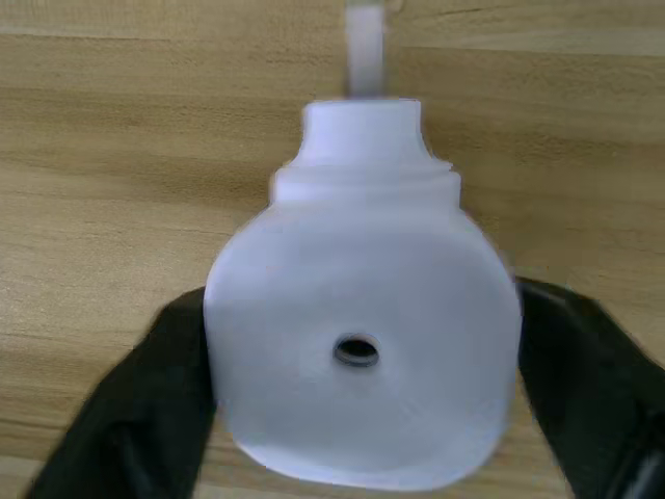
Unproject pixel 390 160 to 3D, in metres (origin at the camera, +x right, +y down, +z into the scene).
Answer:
(0.010, -0.016, 0.072)

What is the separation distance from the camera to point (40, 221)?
0.122 meters

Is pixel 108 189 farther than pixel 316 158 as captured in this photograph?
Yes

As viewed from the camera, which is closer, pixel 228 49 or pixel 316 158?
pixel 316 158

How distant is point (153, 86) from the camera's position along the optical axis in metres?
0.106

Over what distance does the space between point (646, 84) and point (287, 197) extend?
91mm

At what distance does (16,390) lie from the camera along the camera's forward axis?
0.143 m

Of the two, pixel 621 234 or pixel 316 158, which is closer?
pixel 316 158

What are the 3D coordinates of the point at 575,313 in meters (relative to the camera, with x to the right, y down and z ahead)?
(0.045, 0.012, 0.075)

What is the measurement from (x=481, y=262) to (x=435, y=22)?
62 mm

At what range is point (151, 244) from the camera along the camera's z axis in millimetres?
119

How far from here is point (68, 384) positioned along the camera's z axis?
0.140m

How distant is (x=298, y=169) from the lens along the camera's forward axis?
7.4cm

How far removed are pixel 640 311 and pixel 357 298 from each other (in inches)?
3.59

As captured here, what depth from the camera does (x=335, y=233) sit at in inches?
2.68

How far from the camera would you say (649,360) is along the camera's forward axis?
2.56 inches

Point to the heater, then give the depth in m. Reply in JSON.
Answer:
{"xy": [358, 348], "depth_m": 0.077}

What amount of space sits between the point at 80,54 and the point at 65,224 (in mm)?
48
